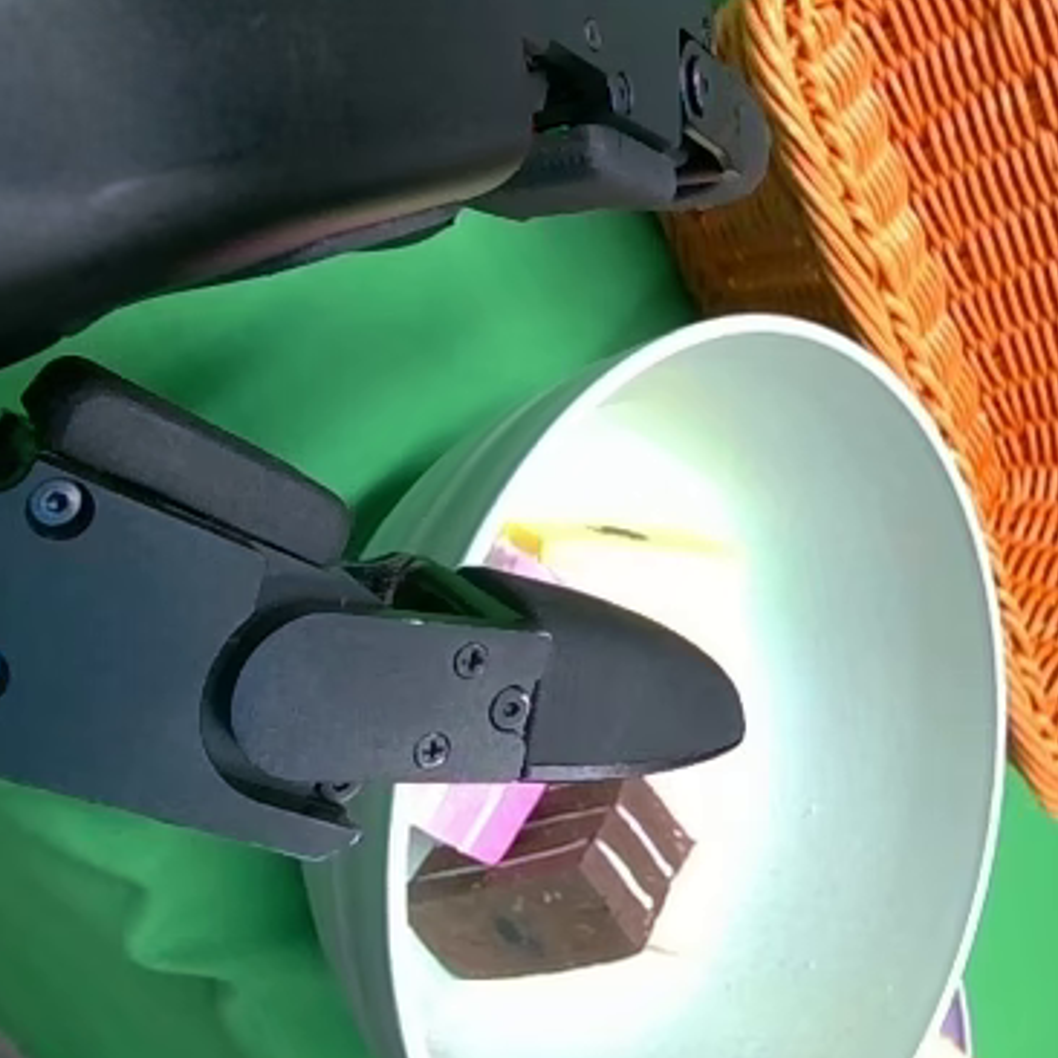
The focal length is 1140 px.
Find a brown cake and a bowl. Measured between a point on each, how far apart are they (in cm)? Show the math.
Brown cake: pixel (579, 888), depth ≈ 23.9 cm
Bowl: pixel (758, 1036), depth ≈ 29.5 cm
Difference in the image plane ≈ 7.7 cm
Depth difference = 29.5 − 23.9 = 5.6 cm
Total distance = √(difference in the image plane² + depth difference²) = √(7.7² + 5.6²) = 9.5 cm
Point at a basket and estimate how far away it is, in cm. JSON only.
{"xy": [958, 209], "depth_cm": 42.7}
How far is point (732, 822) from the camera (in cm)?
33.3
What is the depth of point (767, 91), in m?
0.258
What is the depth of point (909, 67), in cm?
40.7
